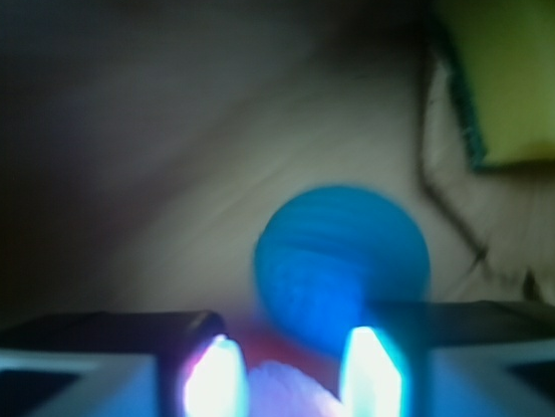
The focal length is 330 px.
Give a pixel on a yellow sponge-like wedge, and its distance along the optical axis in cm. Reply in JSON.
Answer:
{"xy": [519, 66], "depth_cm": 7.2}

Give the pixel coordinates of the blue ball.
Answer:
[340, 268]

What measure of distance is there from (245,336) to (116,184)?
0.06 meters

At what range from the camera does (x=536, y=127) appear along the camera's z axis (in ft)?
0.24

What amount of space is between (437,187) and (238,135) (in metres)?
0.06

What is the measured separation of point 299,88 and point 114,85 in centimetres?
5.2

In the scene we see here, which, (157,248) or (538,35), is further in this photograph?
(157,248)

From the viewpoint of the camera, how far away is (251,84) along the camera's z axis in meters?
0.10

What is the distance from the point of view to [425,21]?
10.2 centimetres

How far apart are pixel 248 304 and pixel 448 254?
6.2 cm

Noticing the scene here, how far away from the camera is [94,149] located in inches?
3.16

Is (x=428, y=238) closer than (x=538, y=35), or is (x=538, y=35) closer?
(x=538, y=35)

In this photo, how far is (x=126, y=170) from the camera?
3.45 inches

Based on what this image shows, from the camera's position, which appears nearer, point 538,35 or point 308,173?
point 538,35

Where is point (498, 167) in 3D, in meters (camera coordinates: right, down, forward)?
(0.069, -0.013, 0.100)

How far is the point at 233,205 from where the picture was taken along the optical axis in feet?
0.32

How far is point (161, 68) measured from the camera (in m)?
0.08

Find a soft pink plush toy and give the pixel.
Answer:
[292, 405]

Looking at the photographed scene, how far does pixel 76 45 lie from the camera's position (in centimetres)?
6.6

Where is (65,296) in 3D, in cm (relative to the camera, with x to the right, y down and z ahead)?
(-6.1, 2.5, 9.1)
